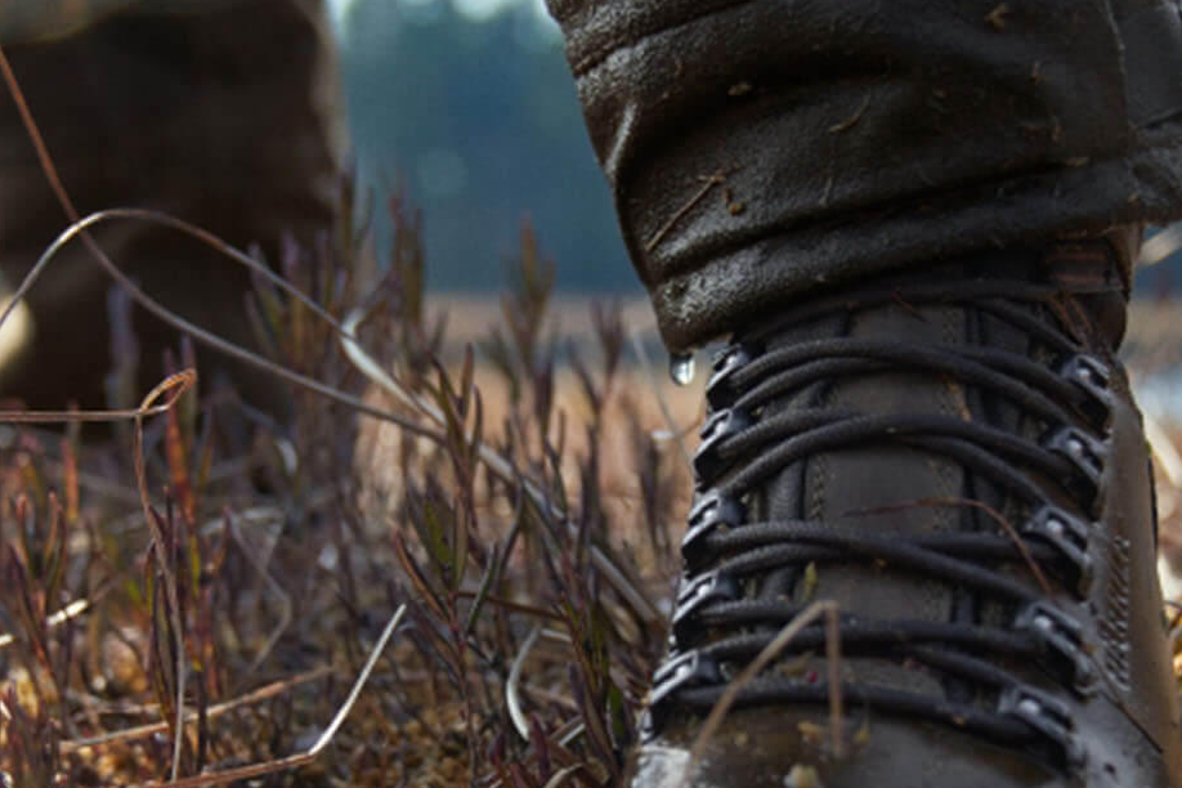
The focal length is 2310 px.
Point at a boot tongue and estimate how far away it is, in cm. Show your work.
Pixel: (917, 469)
Opposite edges: (851, 666), (1052, 253)
Span in the image = √((1052 - 851)² + (666 - 253)²) = 459 px
Real span ≈ 9.7 cm
Depth = focal length · real span / span in the image = 2310 · 9.7 / 459 = 48.8 cm
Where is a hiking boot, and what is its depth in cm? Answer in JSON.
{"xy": [896, 766], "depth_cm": 44.4}
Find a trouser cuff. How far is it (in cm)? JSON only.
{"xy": [908, 119], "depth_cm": 48.4}
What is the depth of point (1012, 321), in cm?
49.9
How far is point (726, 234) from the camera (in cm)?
50.9
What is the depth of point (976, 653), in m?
0.466
